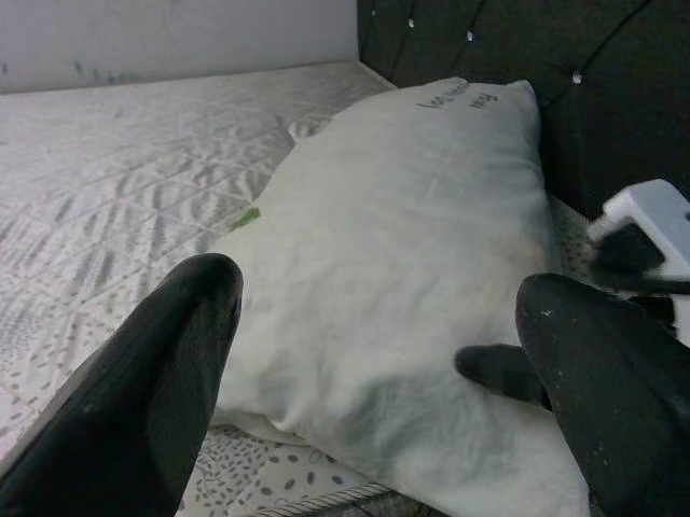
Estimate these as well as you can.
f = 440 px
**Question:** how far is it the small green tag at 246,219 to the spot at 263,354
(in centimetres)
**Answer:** About 14.7 cm

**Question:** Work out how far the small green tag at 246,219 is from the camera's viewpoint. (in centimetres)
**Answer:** About 40.3 cm

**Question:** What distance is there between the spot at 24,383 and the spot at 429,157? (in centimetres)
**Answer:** About 42.9 cm

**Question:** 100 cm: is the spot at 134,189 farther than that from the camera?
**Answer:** No

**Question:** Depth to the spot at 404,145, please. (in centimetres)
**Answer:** About 41.7 cm

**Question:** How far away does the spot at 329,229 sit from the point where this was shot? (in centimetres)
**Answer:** About 34.2 cm

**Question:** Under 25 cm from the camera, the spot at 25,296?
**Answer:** No

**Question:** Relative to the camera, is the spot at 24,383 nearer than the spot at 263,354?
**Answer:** No

